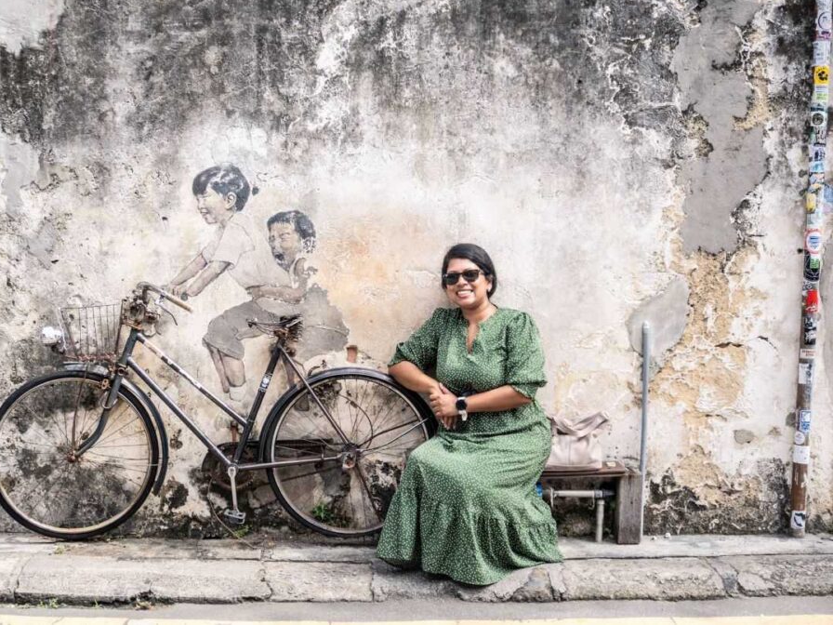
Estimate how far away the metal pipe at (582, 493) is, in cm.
430.5
